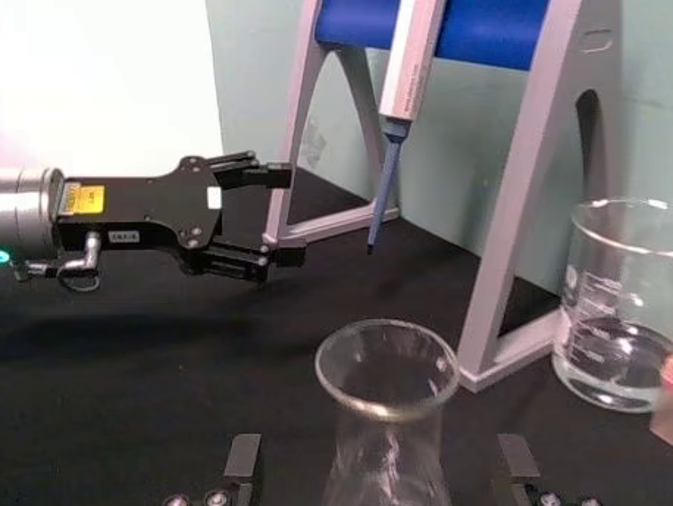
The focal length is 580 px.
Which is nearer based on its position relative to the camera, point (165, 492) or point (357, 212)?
point (165, 492)

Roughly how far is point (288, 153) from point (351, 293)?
0.525 feet

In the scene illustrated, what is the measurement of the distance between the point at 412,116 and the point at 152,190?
187 mm

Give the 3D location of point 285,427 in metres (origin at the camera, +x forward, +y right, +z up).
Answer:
(0.365, -0.032, -0.111)

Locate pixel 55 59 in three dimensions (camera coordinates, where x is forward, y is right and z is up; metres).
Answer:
(0.957, -0.458, 0.315)

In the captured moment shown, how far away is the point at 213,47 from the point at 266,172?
2.417ft

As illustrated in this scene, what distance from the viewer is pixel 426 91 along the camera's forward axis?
23.55 inches

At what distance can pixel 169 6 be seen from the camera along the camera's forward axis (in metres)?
1.01

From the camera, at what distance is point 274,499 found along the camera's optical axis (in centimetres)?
31.3

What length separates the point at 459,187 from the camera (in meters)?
0.59

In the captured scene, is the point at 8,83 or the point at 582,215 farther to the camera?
the point at 8,83

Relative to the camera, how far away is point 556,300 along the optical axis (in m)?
0.50

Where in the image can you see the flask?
[382, 467]

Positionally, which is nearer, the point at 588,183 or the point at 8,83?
the point at 588,183

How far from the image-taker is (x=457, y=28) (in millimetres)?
399

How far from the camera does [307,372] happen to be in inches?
16.43

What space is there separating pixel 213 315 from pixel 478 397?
0.23 meters

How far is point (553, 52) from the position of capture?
0.33 metres
